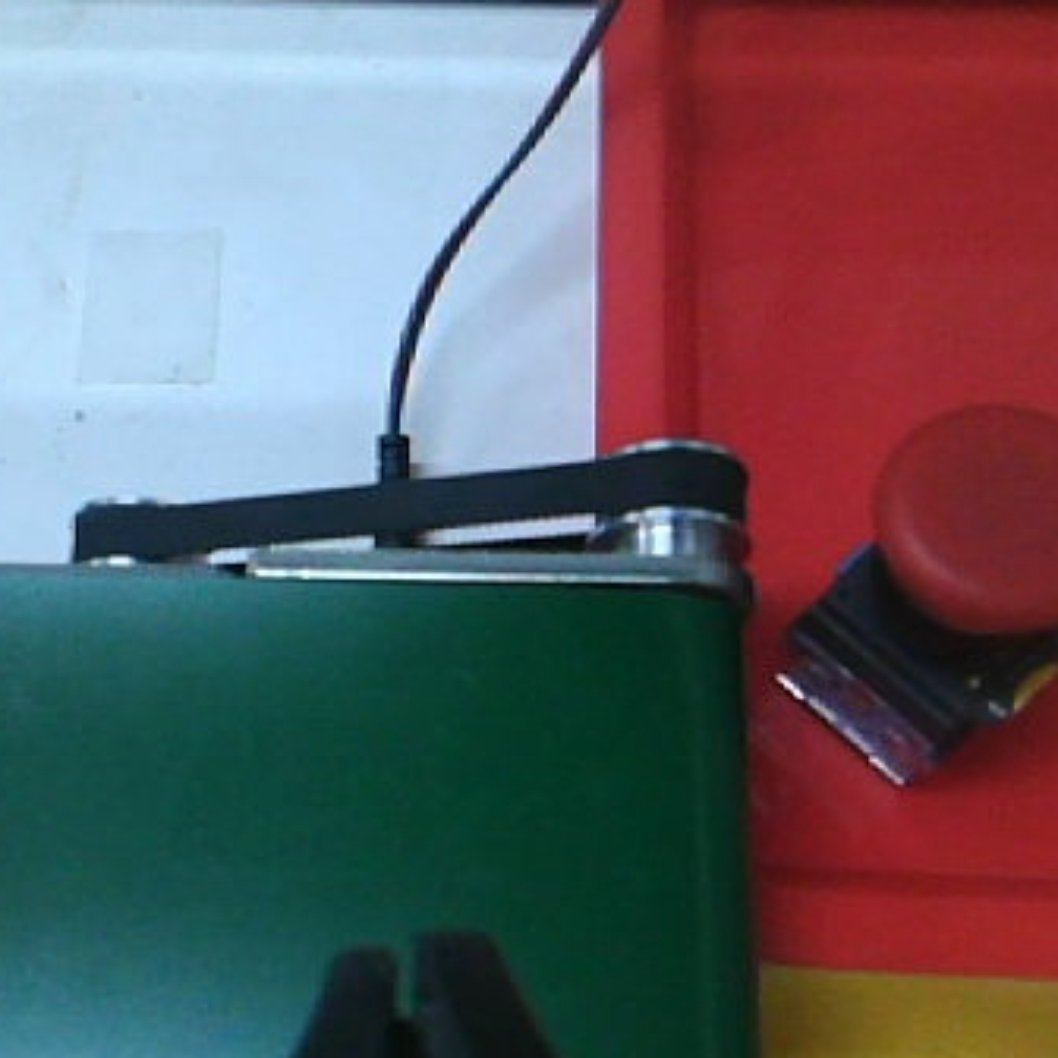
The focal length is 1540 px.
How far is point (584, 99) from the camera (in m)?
0.366
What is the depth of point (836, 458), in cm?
32.5
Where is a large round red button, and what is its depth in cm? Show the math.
Position in the image: (999, 508)
Opposite edges: (1002, 407), (1002, 631)
Apparent span = 631 - 407 = 224 px
Actual span ≈ 3.5 cm
Depth = focal length × actual span / apparent span = 1540 × 3.5 / 224 = 24.1 cm
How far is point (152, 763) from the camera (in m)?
0.233
